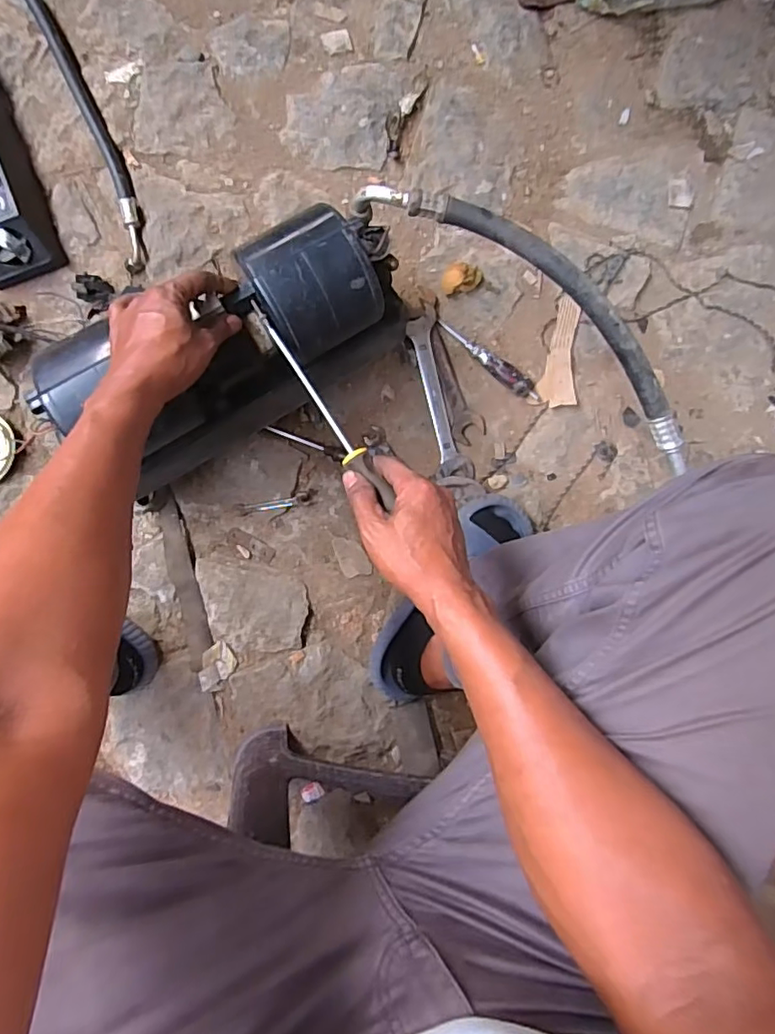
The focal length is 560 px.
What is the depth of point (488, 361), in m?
0.79
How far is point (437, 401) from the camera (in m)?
0.79
